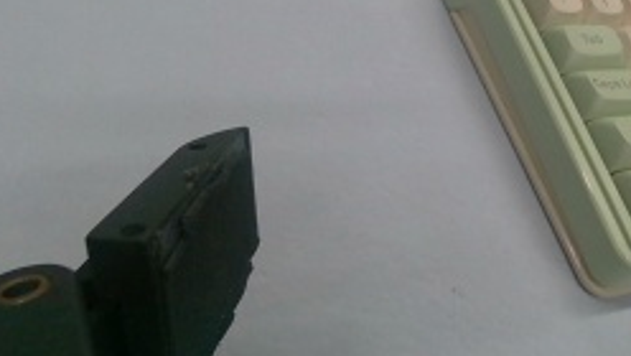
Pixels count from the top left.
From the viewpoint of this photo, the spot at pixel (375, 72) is 19.6 cm away.
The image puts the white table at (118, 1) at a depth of 19.5 cm.
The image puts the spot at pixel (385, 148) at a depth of 17.7 cm.
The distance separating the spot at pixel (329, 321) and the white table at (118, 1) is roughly 13.0 cm.
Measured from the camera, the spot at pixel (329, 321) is 14.3 cm away.
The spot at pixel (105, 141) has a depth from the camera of 16.4 cm.
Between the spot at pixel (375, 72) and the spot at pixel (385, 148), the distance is 3.4 cm.
